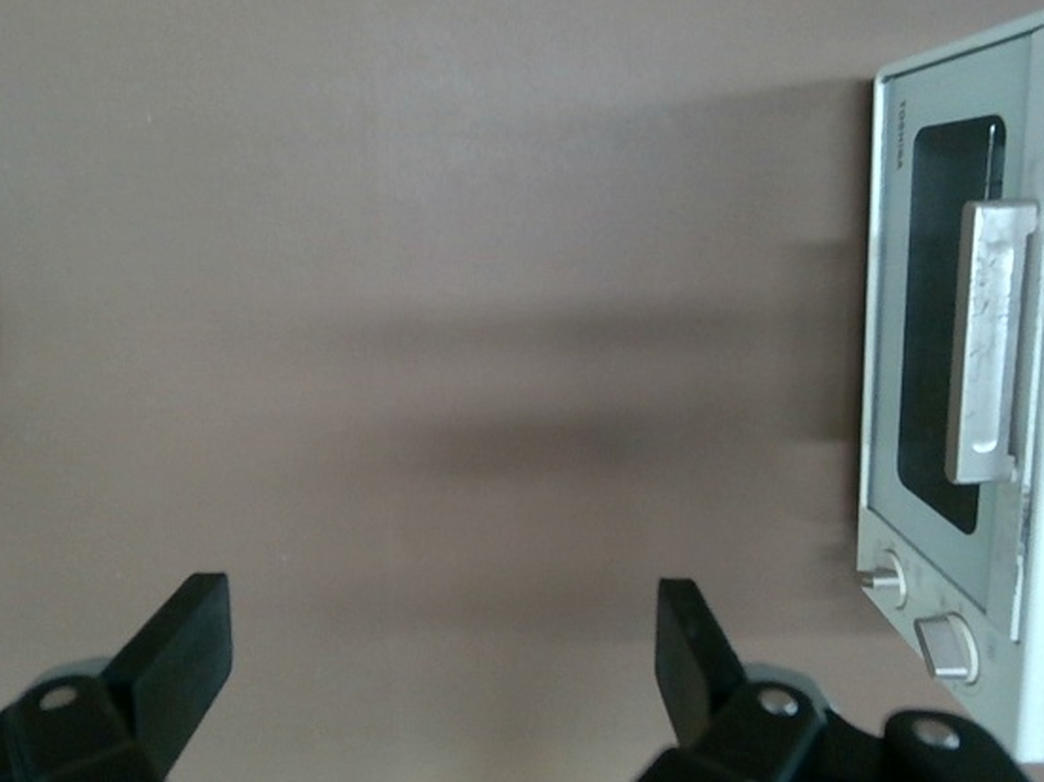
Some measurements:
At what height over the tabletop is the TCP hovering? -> The tips are 38.0 cm up.
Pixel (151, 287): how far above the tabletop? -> It's 0.0 cm up.
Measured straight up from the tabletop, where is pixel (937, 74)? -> It's 9.6 cm up.
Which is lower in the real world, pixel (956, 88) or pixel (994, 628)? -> Pixel (956, 88) is lower.
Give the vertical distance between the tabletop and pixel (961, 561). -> It's 14.8 cm up.
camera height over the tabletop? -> It's 52.3 cm up.
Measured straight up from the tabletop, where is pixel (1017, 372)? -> It's 19.0 cm up.
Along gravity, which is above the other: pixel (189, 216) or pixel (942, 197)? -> It's pixel (942, 197).
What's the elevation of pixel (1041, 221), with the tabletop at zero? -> It's 19.8 cm up.
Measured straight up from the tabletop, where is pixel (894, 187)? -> It's 5.3 cm up.
